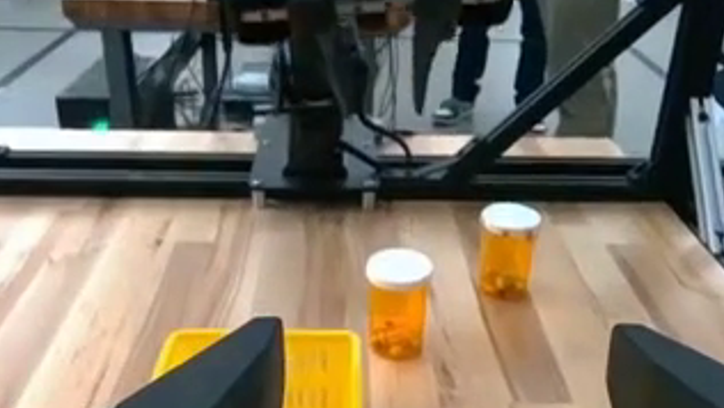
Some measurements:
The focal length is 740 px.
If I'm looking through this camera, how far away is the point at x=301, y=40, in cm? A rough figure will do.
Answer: 48 cm
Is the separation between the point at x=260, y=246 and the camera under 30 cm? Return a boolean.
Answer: False
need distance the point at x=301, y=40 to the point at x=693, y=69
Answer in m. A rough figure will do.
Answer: 0.41 m
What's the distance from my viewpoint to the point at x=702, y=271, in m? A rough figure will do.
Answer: 0.63 m
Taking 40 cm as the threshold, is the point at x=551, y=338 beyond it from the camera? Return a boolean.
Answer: True
